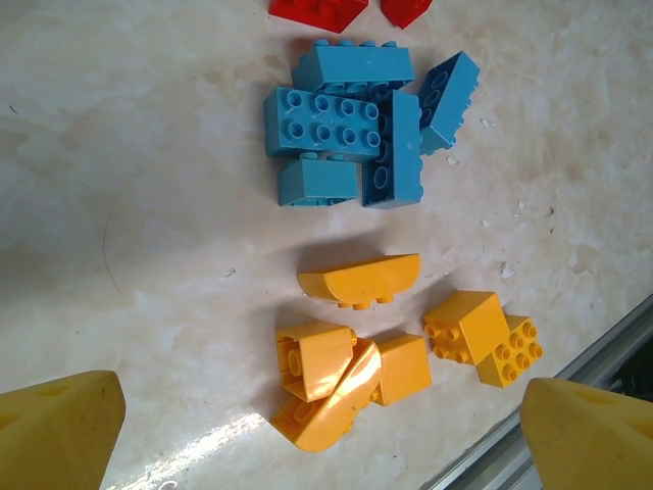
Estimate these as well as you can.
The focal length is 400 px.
From this vantage point, how far off is the blue bricks at pixel [352, 129]? Round it. Use a full sentence.
Answer:
Relative to the camera, the blue bricks at pixel [352, 129] sit at a depth of 23 cm.
Measure how far the point at [568, 44] and the orange-yellow bricks at pixel [347, 372] are from each other. Round it. Use a full sentence.
Answer:
The distance separating the point at [568, 44] and the orange-yellow bricks at pixel [347, 372] is roughly 38 cm.
Depth reading at the orange-yellow bricks at pixel [347, 372]? Round it. Use a full sentence.
Answer:
The distance from the camera to the orange-yellow bricks at pixel [347, 372] comes out to 20 cm.
What's the z-distance of the point at [568, 44] from the camera? Round it. Use a full sentence.
Answer:
Looking through the camera, the point at [568, 44] is about 37 cm away.
Camera-to-point at [592, 362] range? Round it. Use a full sentence.
Answer:
The distance from the camera to the point at [592, 362] comes out to 36 cm.
Is the camera closer to the point at [569, 256] than to the point at [495, 471]?
Answer:
No.
